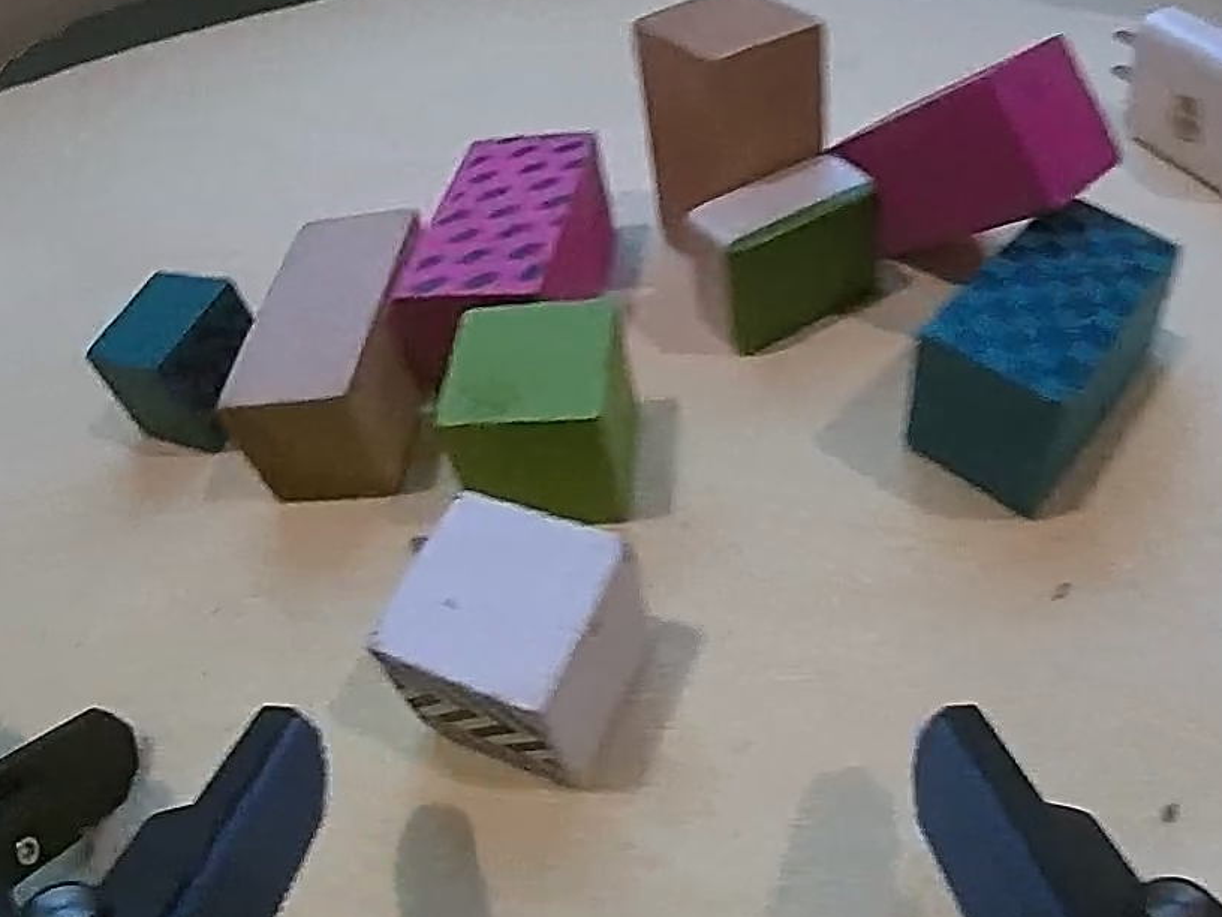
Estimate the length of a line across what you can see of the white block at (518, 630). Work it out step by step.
Real size ~ 4.0 cm
Endpoints: (402, 579), (639, 684)
Size in pixels = sqrt((639 - 402)**2 + (684 - 579)**2) = 259 px
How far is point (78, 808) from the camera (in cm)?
12.8
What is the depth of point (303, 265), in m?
0.189
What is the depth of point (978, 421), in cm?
15.1
